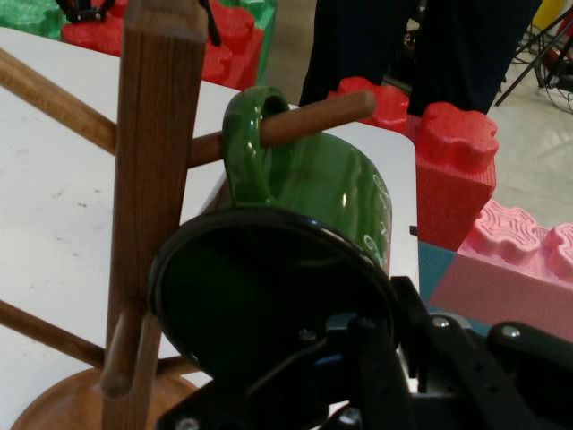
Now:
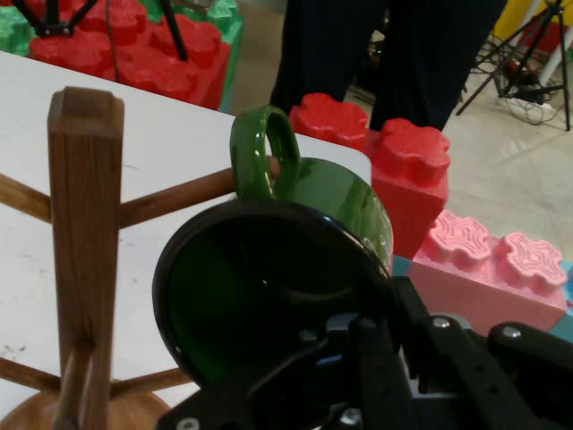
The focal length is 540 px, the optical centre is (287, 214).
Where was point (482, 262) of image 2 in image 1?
[531, 254]
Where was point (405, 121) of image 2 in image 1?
[448, 105]
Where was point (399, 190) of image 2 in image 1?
[444, 177]
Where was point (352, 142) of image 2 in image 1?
[393, 127]
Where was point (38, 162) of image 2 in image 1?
[70, 145]
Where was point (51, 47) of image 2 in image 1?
[83, 33]
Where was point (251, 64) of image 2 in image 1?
[282, 56]
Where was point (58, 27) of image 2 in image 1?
[90, 12]
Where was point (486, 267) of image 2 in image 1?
[535, 260]
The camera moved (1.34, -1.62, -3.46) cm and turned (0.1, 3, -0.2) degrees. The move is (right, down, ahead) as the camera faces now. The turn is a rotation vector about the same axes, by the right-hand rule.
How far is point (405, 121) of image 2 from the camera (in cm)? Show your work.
Same point in image 1: (448, 105)
Lens distortion: small
With the camera's turn undone = (448, 105) rotated by (-0.1, -3, 0.2) degrees = (418, 108)
Shift in x = 418 - 405 = 13 px
Pixels from centre = 418 - 287 = 131 px
Depth = (focal length * move right - pixels from centre * move ahead) / shift = (540 * 1.34 - 131 * (-3.46)) / 13 = (723.6 - (-453.26)) / 13 = 1176.86 / 13 = 90.5 cm
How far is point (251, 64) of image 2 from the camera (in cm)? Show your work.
Same point in image 1: (282, 56)
Lens distortion: small
With the camera's turn undone = (282, 56) rotated by (-0.1, -3, 0.2) degrees = (254, 57)
Shift in y = 57 - 64 = -7 px, too small to triangulate
Estimated depth ~ 207.6 cm
